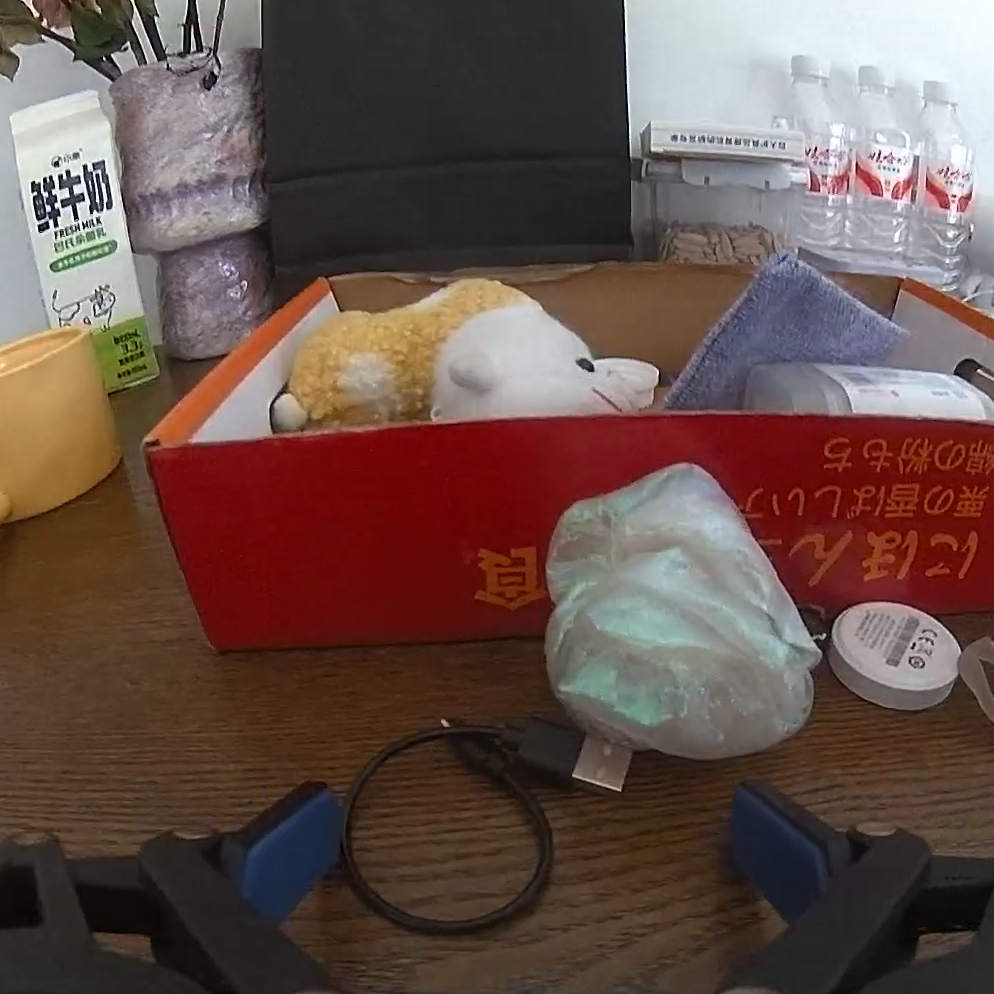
### To move the purple cloth @ [780, 336] away from the middle of the image, do I slide it right or left?
right

### If the arm must grab whichever item is horizontally nearer the right edge of the image, which does it take, the white round disc or the yellow mug?
the white round disc

### After mirroring the image left-to-right, would the yellow mug sit to the right or left of the white bottle @ [870, 390]?
right

